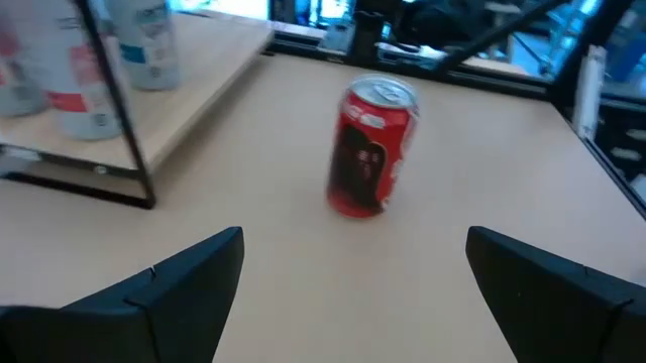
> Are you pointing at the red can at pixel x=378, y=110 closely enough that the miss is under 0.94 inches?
Nope.
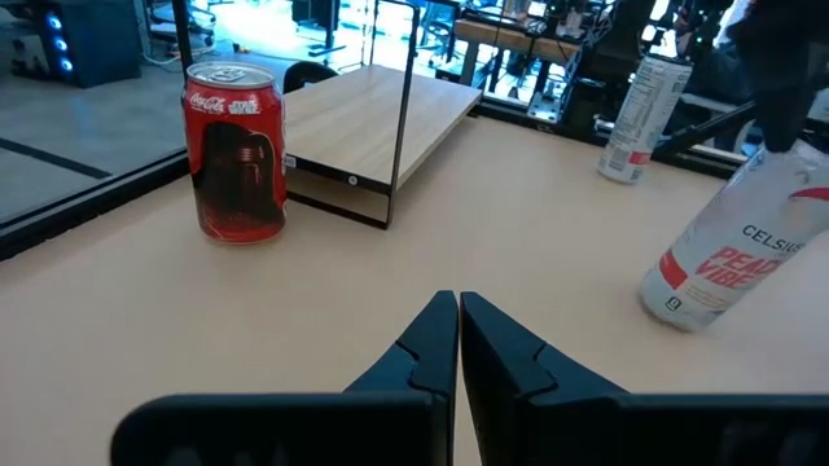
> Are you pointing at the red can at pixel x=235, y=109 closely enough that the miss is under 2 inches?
Nope.
